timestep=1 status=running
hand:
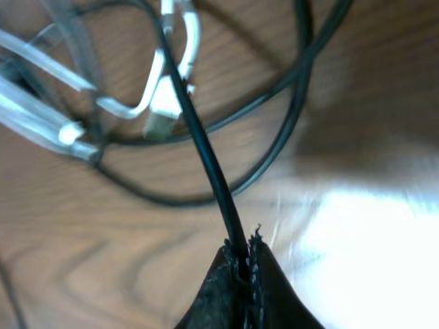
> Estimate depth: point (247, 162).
13.5 centimeters
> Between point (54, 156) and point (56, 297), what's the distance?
15.2 centimeters
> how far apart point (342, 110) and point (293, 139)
2.2 centimeters
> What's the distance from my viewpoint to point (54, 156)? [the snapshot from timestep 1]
21.7 centimeters
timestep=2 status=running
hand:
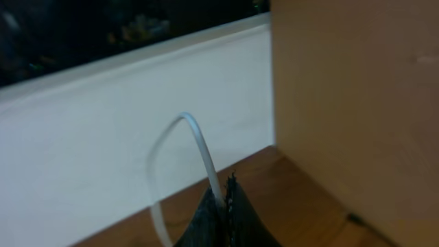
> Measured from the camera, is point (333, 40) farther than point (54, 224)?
no
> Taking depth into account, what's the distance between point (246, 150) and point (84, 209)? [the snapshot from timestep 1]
14.2 centimeters
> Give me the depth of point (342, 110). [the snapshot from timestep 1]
10.7 centimeters
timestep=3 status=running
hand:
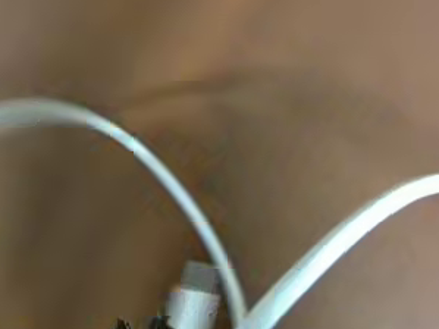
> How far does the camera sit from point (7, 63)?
13.5 centimeters
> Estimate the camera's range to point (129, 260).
12.1 centimeters
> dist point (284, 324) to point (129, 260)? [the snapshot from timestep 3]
4.1 centimeters
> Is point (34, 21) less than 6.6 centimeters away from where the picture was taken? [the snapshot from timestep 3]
no
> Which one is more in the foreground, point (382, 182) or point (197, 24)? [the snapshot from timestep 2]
point (382, 182)
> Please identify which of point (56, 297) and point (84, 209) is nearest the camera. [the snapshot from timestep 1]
point (84, 209)
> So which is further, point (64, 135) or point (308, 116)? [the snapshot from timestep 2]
point (308, 116)
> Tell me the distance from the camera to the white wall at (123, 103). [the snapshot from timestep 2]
44.9 centimeters
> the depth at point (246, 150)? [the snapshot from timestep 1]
13.4 centimeters
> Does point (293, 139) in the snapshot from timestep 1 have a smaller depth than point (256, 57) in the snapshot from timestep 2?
yes
